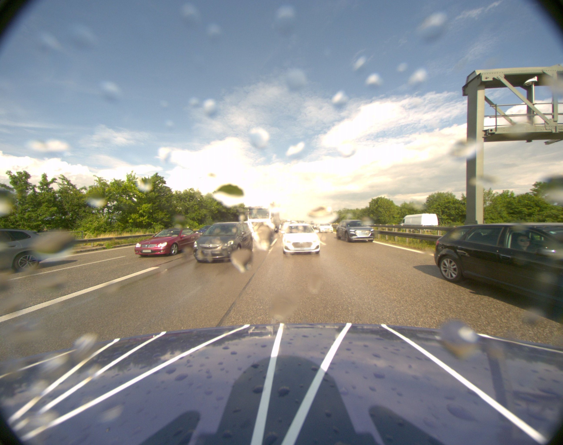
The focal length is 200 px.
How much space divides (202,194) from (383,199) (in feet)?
197

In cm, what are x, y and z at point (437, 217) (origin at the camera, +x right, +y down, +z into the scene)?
(1640, -72, 2088)

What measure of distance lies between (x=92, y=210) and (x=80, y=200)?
1.37 meters

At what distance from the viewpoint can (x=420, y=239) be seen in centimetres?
1068

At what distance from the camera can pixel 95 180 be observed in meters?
22.9

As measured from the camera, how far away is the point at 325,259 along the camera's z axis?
8.46 meters

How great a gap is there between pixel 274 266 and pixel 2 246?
9.20 metres

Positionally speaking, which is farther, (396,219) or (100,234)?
(396,219)

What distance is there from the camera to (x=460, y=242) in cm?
490

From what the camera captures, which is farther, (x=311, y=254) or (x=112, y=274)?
(x=311, y=254)

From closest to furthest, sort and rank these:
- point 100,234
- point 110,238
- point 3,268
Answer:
point 3,268 < point 110,238 < point 100,234

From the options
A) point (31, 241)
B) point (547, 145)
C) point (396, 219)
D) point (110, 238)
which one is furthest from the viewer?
point (396, 219)

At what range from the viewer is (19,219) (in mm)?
15624

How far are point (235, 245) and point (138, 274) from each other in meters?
3.48

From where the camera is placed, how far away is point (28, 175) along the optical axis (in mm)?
16942

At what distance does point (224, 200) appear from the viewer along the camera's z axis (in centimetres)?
4922

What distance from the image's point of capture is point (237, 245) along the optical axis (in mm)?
8227

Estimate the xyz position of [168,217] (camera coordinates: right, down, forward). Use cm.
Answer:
(-1672, -102, 2907)

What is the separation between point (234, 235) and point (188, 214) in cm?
3527

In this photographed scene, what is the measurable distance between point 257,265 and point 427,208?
190 feet

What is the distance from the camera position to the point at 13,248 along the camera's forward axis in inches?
272

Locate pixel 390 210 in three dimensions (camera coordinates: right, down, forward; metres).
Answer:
(41.58, -5.38, 75.87)
